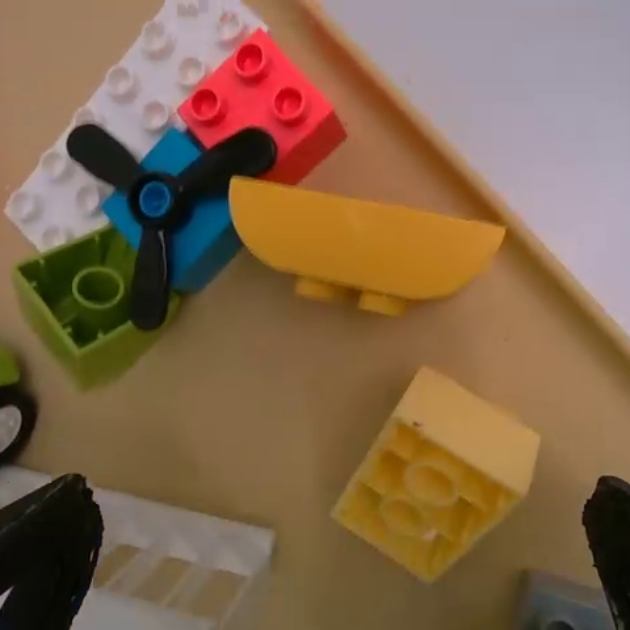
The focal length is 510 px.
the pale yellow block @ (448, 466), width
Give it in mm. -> 32 millimeters
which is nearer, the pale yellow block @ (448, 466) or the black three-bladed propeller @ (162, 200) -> the pale yellow block
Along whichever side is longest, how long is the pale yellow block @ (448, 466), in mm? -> 46 millimeters
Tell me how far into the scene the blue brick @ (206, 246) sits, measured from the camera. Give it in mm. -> 138 millimeters
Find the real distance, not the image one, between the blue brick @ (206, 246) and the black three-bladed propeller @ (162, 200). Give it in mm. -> 16 millimeters
